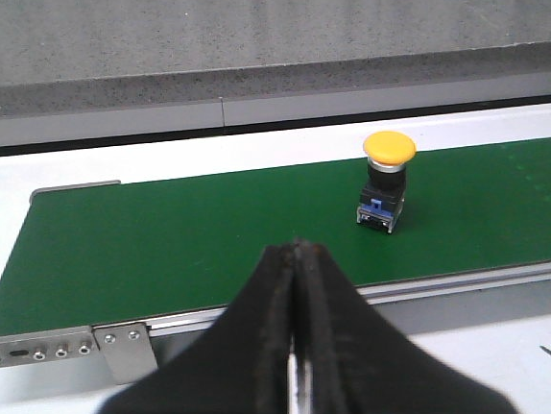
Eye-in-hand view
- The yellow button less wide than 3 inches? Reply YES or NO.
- YES
